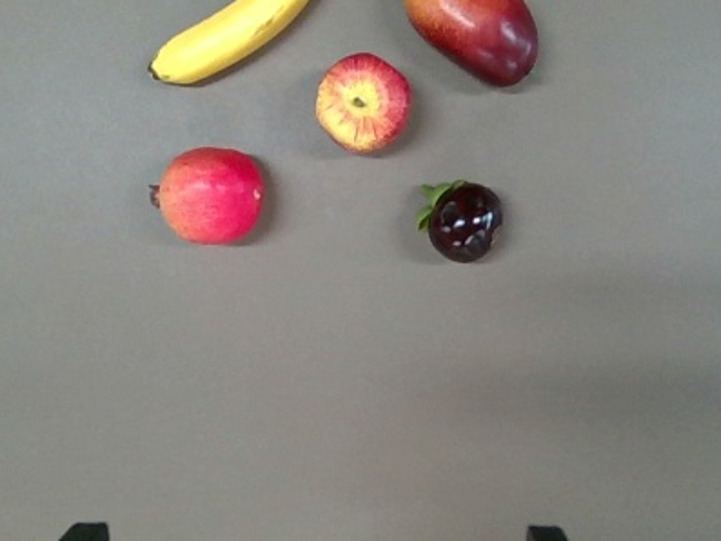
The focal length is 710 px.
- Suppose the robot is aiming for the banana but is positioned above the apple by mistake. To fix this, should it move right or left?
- left
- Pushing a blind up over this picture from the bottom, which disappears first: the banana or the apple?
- the apple
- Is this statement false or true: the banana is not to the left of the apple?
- false
